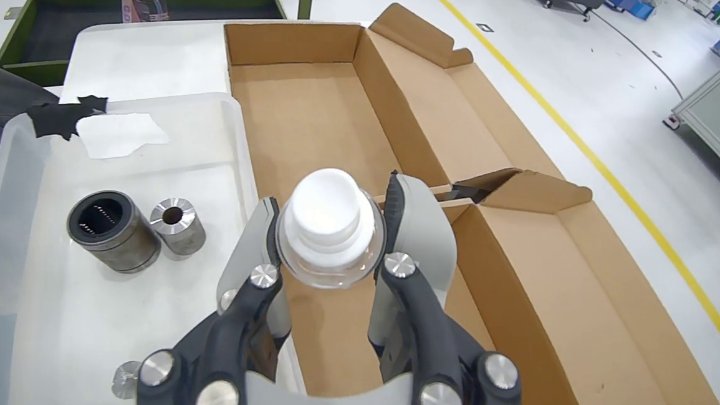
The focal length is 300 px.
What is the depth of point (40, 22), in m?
0.704
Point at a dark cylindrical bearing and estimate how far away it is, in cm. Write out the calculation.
Location: (93, 221)
Endpoints: (79, 202), (155, 259)
Apparent size = sqrt((155 - 79)^2 + (259 - 202)^2) = 95 px
Physical size: about 8.2 cm
Depth = focal length * physical size / apparent size = 300 * 8.2 / 95 = 25.9 cm
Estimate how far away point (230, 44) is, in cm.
43.5
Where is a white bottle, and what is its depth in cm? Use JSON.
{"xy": [331, 231], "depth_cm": 8.8}
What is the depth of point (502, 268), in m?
0.291
